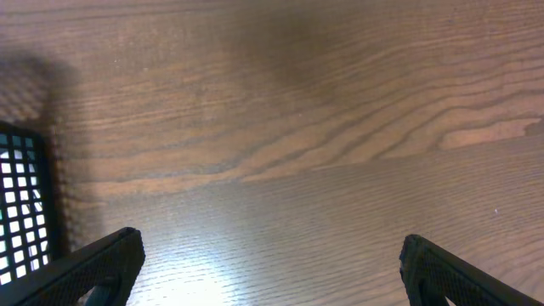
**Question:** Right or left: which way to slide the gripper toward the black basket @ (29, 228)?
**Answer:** left

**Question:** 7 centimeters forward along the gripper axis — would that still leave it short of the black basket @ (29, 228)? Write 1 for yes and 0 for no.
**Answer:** 1

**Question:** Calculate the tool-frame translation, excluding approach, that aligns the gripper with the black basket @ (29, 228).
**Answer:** left 21.4 centimeters; down 9.1 centimeters

